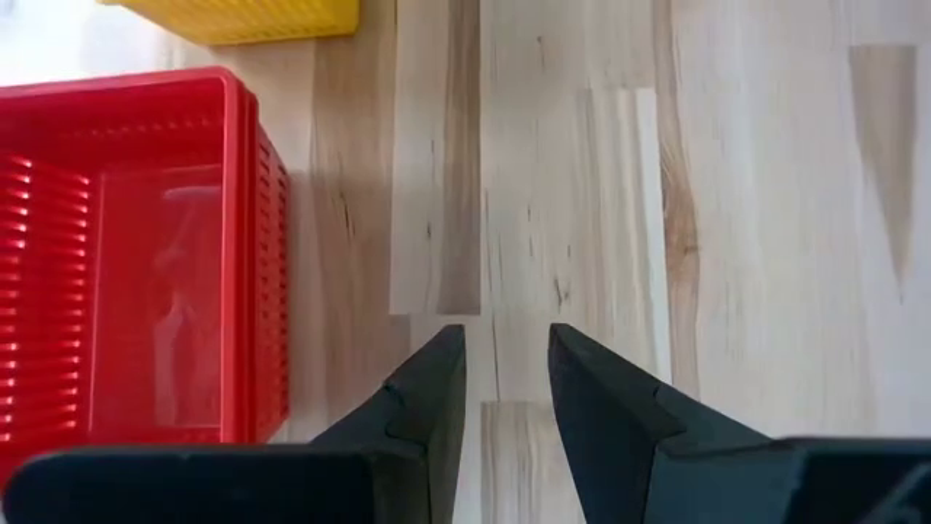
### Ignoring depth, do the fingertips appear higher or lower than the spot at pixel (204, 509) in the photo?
Higher

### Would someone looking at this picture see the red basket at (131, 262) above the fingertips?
Yes

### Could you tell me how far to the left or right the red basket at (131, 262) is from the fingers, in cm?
Left 17.8 centimetres

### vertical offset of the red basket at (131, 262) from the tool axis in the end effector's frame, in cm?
Down 2.2 centimetres

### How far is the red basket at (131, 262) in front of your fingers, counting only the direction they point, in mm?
Around 121 millimetres

